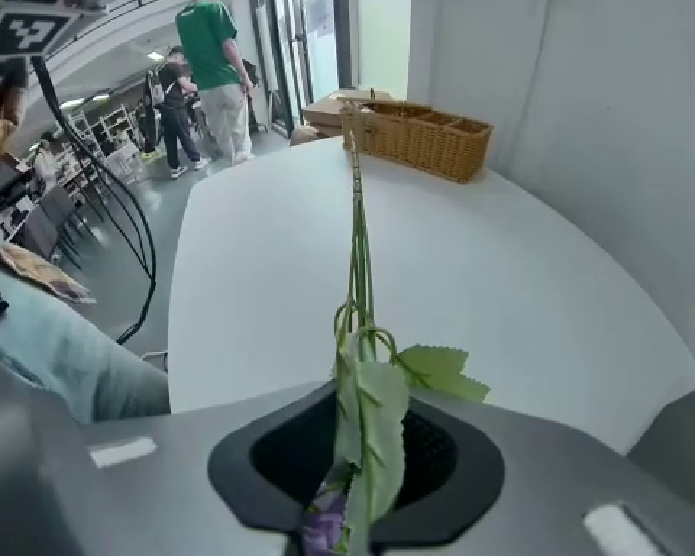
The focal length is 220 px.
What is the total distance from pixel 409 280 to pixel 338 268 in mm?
81

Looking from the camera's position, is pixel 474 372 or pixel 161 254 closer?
pixel 474 372

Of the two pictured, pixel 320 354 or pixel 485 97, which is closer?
pixel 320 354

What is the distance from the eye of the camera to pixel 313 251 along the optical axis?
0.885 feet

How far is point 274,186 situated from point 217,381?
1.115ft

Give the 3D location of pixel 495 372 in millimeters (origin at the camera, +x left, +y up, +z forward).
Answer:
(-129, -84, 158)

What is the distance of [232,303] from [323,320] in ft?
0.356

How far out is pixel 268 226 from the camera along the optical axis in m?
0.310

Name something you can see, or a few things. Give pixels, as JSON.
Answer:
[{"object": "purple bloom", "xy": [320, 550]}, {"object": "long green stem", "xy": [358, 223]}]

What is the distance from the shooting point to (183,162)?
271.5 cm

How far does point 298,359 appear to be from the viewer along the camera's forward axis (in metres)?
0.187

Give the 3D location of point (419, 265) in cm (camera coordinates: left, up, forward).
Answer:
(-8.2, 1.4, 24.1)

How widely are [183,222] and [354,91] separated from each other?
28.94 inches

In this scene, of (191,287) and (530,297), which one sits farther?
(191,287)

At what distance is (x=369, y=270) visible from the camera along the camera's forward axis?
0.773ft

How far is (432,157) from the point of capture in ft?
1.137

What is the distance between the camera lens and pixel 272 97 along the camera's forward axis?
2960mm

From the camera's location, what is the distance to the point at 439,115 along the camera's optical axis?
0.373 meters
